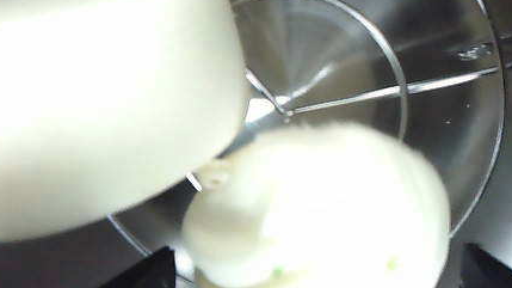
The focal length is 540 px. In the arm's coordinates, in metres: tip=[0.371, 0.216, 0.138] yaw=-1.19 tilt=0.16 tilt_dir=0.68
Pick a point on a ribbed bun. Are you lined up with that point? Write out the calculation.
Ribbed bun: at (320, 231)
Spot straight below the gripper: (321, 264)
Offset right in the image ≈ 0.000 m
Offset up in the image ≈ 0.011 m
Image right, in the arm's axes = (cos(yaw), sin(yaw)) = (cos(-1.19), sin(-1.19)) = (0.372, -0.928)
Image up, in the arm's axes = (-sin(yaw), cos(yaw)) = (0.928, 0.372)
Move = offset right * image right + offset up * image up = 0.000 * (0.372, -0.928) + 0.011 * (0.928, 0.372) = (0.010, 0.004) m
Goal = tip + move = (0.371, 0.216) + (0.010, 0.004) = (0.381, 0.220) m
Distance to move = sqrt(0.010^2 + 0.004^2) = 0.011 m
Lined up (within 0.02 m)? 0.011 < 0.02, so yes
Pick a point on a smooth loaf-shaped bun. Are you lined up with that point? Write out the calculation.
Smooth loaf-shaped bun: at (71, 112)
Spot straight below the gripper: (321, 264)
Offset right in the image ≈ -0.040 m
Offset up in the image ≈ 0.040 m
Image right, in the arm's axes = (cos(yaw), sin(yaw)) = (cos(-1.19), sin(-1.19)) = (0.372, -0.928)
Image up, in the arm's axes = (-sin(yaw), cos(yaw)) = (0.928, 0.372)
Move = offset right * image right + offset up * image up = -0.040 * (0.372, -0.928) + 0.040 * (0.928, 0.372) = (0.022, 0.052) m
Goal = tip + move = (0.371, 0.216) + (0.022, 0.052) = (0.393, 0.268) m
Distance to move = sqrt(0.022^2 + 0.052^2) = 0.056 m
Lined up (within 0.02 m)? 0.056 >= 0.02, so no
